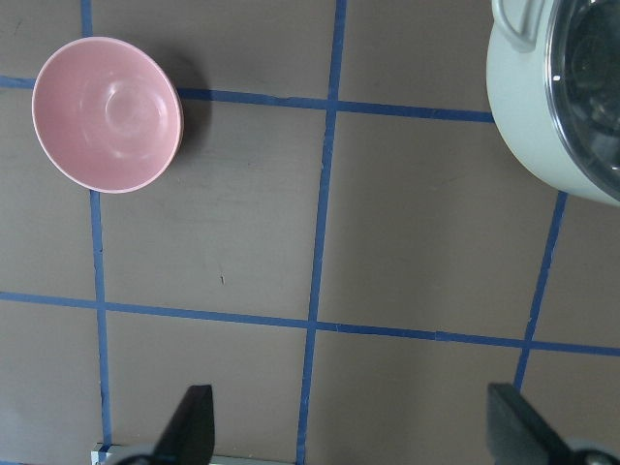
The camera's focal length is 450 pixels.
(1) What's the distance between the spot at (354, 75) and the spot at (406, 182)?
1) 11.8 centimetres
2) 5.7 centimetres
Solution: 1
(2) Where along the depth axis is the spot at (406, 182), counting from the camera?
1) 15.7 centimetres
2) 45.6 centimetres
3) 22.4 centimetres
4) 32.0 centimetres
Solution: 2
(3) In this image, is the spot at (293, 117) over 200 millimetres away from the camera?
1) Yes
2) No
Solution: 1
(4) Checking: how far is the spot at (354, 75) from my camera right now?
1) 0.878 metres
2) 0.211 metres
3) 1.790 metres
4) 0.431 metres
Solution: 4
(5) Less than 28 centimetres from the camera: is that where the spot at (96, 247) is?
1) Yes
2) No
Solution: 2
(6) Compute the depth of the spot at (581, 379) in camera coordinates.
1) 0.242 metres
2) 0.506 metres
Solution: 2
